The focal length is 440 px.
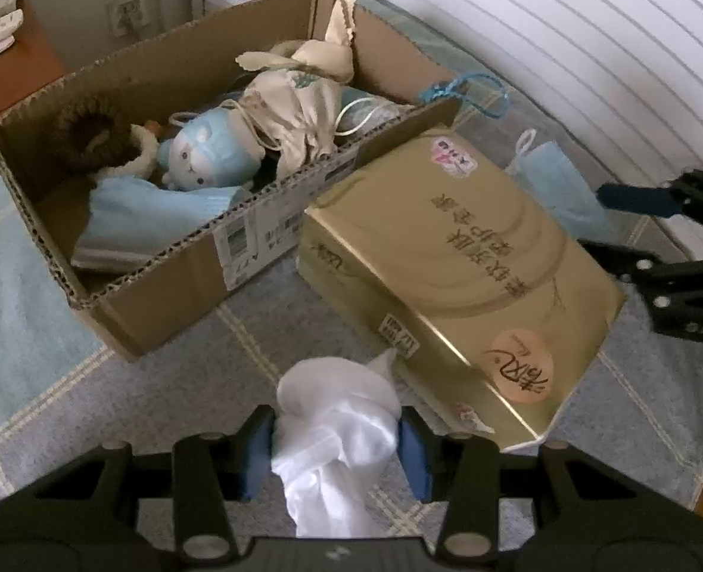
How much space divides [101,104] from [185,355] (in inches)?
5.64

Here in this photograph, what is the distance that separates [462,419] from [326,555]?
140mm

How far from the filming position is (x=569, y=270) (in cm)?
18.6

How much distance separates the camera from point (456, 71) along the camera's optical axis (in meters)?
0.329

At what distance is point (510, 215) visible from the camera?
19.3cm

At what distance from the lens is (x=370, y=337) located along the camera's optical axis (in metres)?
0.207

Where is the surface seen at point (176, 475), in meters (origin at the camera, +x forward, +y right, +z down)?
(0.077, -0.034, 0.037)

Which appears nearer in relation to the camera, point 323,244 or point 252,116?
point 323,244

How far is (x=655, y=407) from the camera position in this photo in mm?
229

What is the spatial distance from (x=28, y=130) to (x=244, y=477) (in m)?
0.213

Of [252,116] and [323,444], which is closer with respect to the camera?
[323,444]

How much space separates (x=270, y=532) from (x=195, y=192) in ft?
0.511

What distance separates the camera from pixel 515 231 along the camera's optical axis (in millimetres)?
189

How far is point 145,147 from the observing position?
21.8 centimetres

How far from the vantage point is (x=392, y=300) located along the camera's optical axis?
172mm

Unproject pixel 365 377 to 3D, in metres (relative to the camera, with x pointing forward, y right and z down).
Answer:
(0.139, 0.004, 0.029)

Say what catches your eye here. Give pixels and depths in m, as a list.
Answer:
- beige pouch (295, 107): 0.227 m
- cardboard box (164, 298): 0.166 m
- folded blue mask (146, 215): 0.183 m
- brown furry toy (92, 131): 0.204 m
- crumpled white cloth (336, 405): 0.129 m
- gold tissue pack (462, 268): 0.175 m

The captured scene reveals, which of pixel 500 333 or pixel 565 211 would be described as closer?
pixel 500 333
